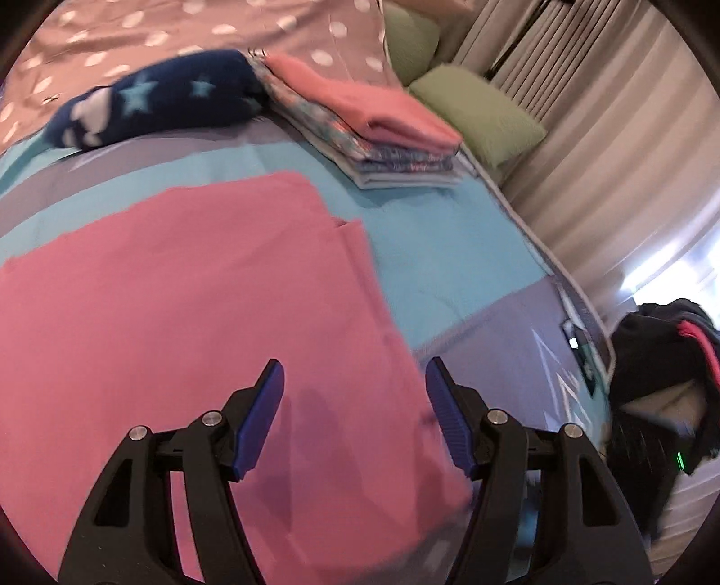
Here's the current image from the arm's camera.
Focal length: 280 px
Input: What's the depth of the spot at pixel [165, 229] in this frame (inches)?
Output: about 6.5in
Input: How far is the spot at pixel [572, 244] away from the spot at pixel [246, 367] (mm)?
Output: about 1255mm
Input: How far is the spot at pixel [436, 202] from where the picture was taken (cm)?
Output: about 32.3cm
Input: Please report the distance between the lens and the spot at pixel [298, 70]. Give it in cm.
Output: about 26.1cm
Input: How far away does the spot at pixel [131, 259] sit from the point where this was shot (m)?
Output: about 0.143m
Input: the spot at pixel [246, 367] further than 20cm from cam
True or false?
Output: false
